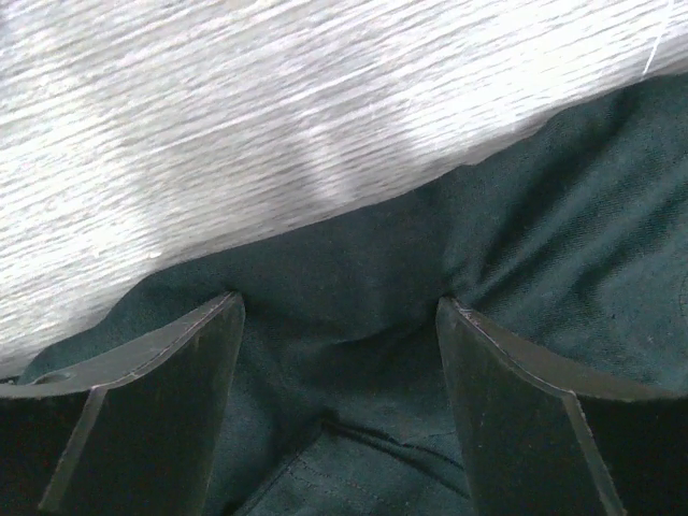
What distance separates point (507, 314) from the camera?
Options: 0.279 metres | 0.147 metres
0.147 metres
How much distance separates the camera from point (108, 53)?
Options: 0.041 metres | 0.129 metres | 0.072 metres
0.129 metres
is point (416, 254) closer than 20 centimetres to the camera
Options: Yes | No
Yes
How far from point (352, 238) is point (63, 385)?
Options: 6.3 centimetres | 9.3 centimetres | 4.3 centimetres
9.3 centimetres
